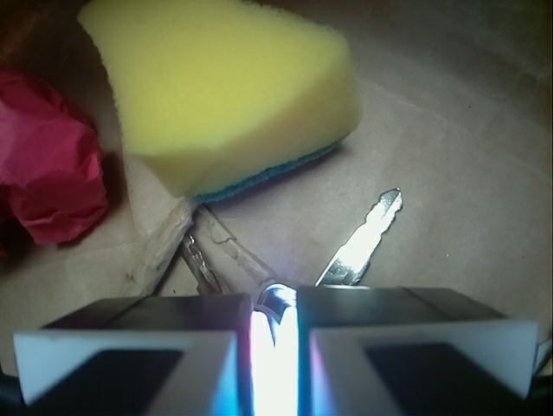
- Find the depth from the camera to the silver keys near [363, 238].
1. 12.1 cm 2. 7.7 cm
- 2
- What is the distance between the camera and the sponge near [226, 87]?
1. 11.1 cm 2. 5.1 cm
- 2
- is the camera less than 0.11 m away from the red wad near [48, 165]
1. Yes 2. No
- 1
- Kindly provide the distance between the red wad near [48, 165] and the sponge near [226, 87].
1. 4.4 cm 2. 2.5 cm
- 1
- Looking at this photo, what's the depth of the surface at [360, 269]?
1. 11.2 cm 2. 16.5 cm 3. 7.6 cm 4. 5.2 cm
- 3
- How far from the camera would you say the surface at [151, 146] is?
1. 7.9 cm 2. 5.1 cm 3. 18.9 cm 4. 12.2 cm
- 2
